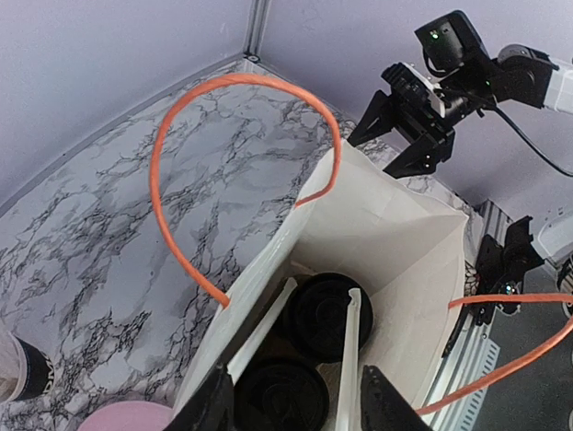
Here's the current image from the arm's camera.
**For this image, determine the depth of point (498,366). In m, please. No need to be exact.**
Roughly 0.42 m from the viewpoint.

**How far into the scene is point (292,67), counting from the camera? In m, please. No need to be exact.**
Estimated at 0.76 m.

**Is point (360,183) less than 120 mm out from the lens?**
No.

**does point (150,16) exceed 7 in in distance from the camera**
Yes.

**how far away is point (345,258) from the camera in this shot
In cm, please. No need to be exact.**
That's 31 cm.

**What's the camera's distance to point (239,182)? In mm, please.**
Roughly 512 mm from the viewpoint.

